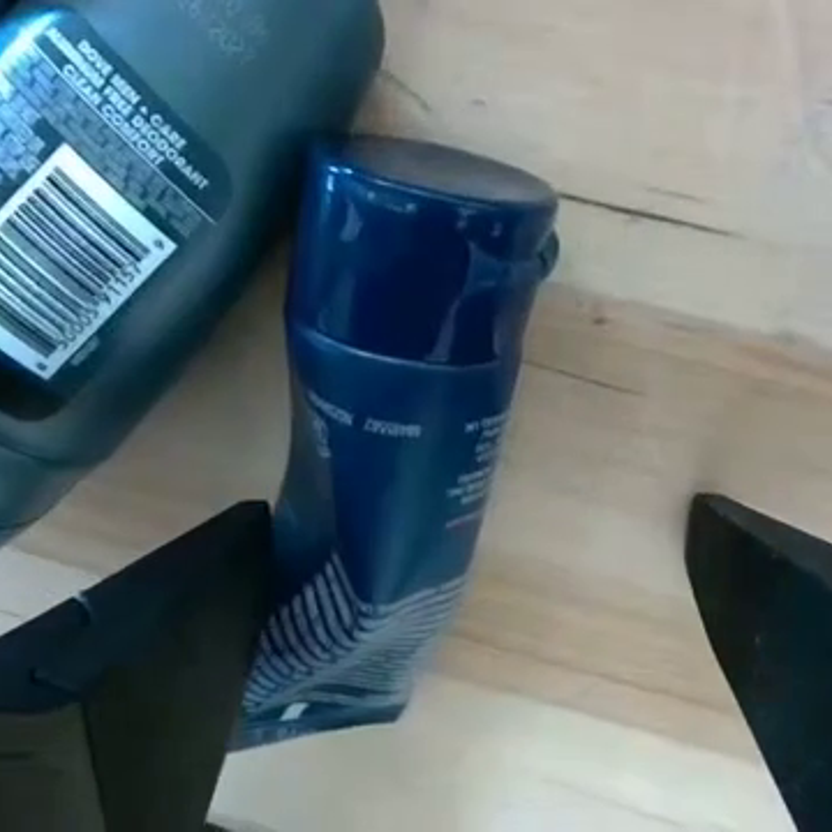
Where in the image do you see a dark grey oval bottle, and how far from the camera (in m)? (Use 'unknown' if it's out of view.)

(12, 276), 0.081 meters

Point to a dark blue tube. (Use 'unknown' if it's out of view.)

(391, 440)

